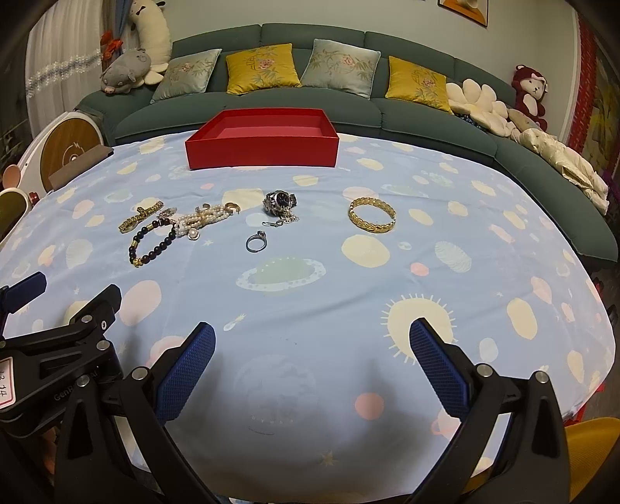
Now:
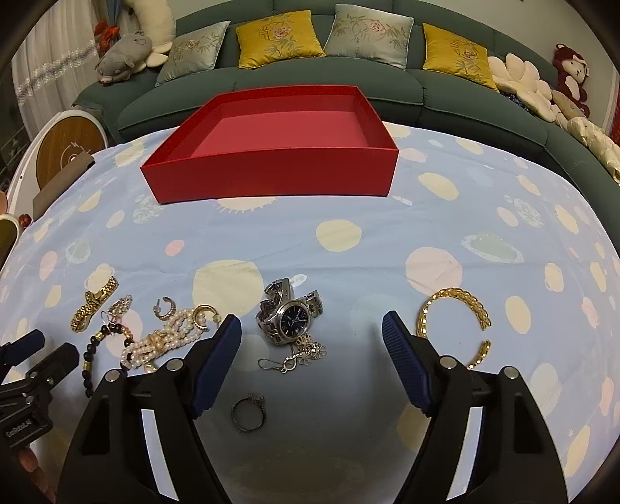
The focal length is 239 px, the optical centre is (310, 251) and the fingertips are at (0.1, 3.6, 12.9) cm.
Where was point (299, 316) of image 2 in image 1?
[285, 199]
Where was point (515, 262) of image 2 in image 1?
[419, 196]
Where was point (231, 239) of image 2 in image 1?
[244, 181]
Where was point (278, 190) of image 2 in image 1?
[269, 162]
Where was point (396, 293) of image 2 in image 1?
[337, 201]
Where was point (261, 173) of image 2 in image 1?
[261, 150]
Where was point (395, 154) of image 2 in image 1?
[337, 140]
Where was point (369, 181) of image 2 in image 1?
[322, 157]
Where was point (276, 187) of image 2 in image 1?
[268, 160]
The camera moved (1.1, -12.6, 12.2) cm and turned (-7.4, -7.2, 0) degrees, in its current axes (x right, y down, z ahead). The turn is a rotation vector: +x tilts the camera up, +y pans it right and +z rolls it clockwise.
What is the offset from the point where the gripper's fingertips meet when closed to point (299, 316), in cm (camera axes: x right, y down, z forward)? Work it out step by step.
Match in image 1: (285, 199)
Lens distortion: small
Corrected for the turn = (285, 199) rotated by (7.4, 7.2, 0) degrees = (315, 166)
Parallax in y = 166 - 316 = -150 px
Pixels from centre = 166 - 251 = -85 px
Depth = (focal length × move down - pixels from centre × move ahead) / parallax = (239 × (-12.6) - (-85) × 12.2) / (-150) = (-3011.4 - (-1037)) / (-150) = -1974.4 / (-150) = 13.2 cm
Right of the camera = (x - centre x) × depth / focal length = (299 - 310) × 13.2 / 239 = -0.6 cm
Down from the camera = (y - centre y) × depth / focal length = (316 - 251) × 13.2 / 239 = 3.6 cm
From the fingertips = (right, down, depth) - fingertips = (-0.6, 3.6, 13.2) - (0.1, 3.6, 12.9) = (-0.7, 0.0, 0.3) cm
Between the fingers? yes
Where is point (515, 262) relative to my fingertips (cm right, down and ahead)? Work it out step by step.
Match in image 1: (419, 196)
Lens distortion: too large to triangulate
Estimated depth ≈ 15.8 cm
Right of the camera ≈ 18.7 cm
Down from the camera ≈ 1.0 cm
From the fingertips = (right, down, depth) - fingertips = (18.7, 1.0, 15.8) - (0.1, 3.6, 12.9) = (18.6, -2.6, 2.9) cm
Between the fingers? no
